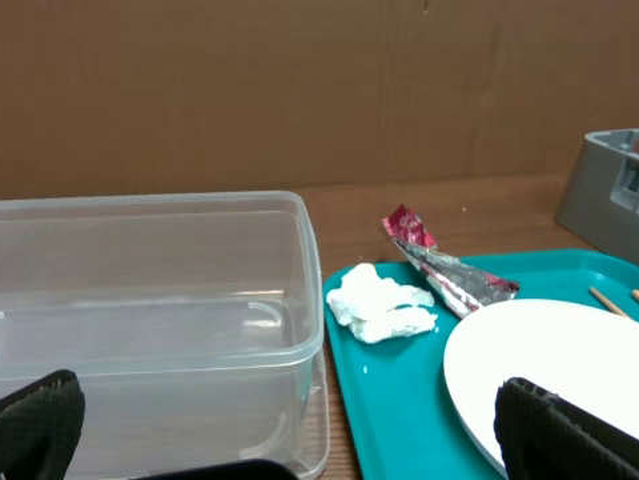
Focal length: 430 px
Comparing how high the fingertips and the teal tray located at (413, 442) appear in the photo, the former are higher.
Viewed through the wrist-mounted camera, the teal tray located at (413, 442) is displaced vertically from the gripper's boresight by 15.8 centimeters down.
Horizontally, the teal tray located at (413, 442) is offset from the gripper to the right.
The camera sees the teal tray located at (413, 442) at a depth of 26.8 centimeters.
